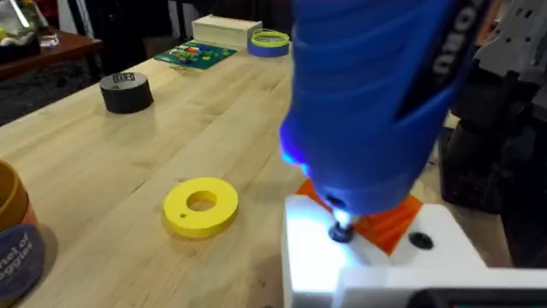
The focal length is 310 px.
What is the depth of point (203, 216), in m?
0.36
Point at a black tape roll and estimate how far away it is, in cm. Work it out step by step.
Location: (126, 91)
Opposite edges: (103, 98), (148, 86)
Apparent size = √((148 - 103)² + (98 - 86)²) = 47 px
Real size ≈ 8.3 cm
Distance from the camera = focal length × real size / apparent size = 310 × 8.3 / 47 = 54.7 cm
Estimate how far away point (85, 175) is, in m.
0.44
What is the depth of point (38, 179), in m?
0.43
